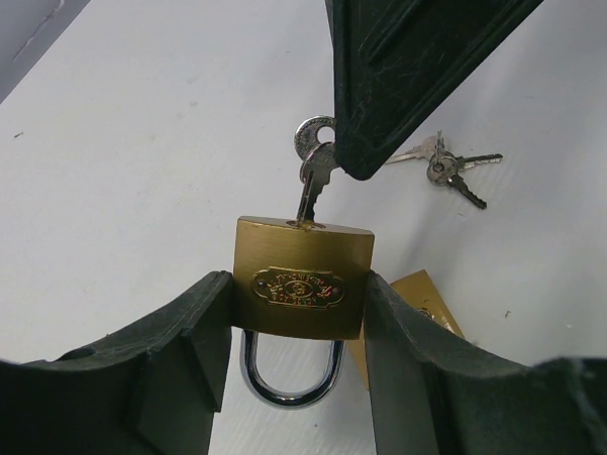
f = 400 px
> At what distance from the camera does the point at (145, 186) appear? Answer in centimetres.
32.9
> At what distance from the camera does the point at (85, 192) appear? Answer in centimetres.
34.9
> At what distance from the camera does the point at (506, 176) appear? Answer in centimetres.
23.6
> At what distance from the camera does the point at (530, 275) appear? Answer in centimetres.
20.9
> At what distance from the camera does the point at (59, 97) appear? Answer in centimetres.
42.4
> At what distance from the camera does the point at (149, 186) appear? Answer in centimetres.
32.7
